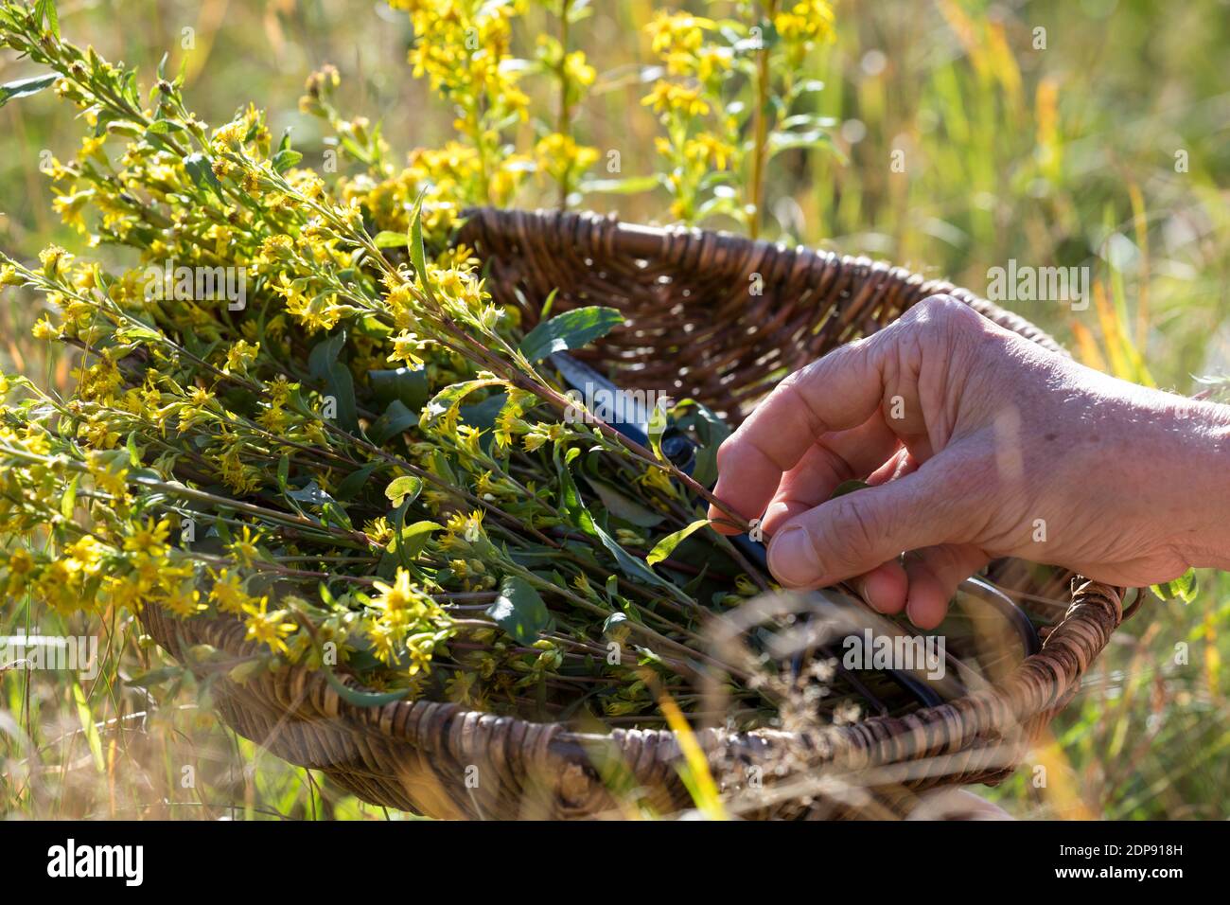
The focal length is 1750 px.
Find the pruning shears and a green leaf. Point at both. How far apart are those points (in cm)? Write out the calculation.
Pruning shears: at (758, 552), depth ≈ 53.3 cm
Green leaf: at (606, 539), depth ≈ 48.9 cm
Offset in the image plane ≈ 4.7 cm
Depth offset = 53.3 − 48.9 = 4.4 cm
Distance = √(offset in the image plane² + depth offset²) = √(4.7² + 4.4²) = 6.4 cm
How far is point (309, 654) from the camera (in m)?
0.427
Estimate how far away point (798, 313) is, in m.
0.632
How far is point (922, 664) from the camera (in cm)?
48.5
